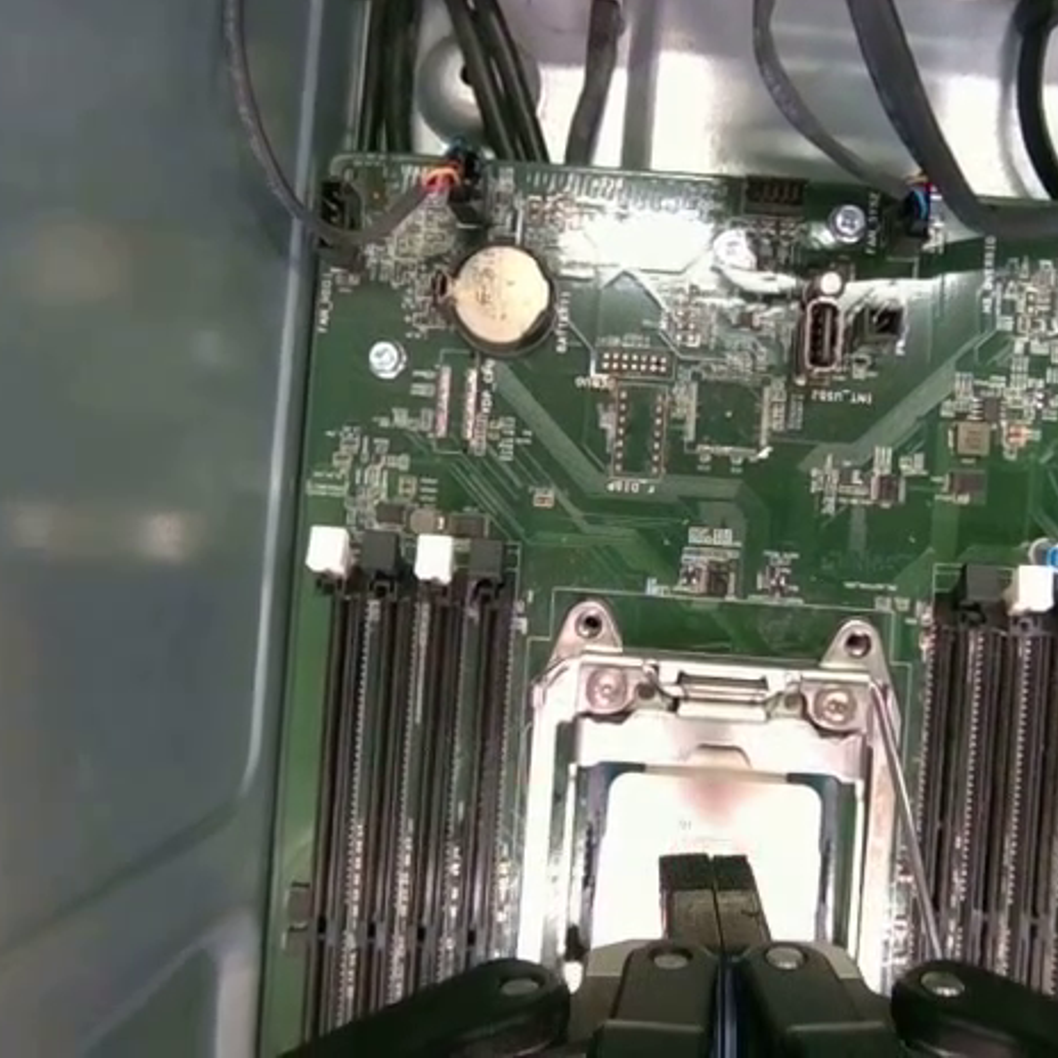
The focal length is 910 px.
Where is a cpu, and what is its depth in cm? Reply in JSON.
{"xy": [705, 819], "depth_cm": 18.0}
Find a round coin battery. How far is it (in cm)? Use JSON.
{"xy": [498, 302], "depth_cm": 18.3}
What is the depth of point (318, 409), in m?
0.189
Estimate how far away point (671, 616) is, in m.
0.189
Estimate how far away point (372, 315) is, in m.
0.190
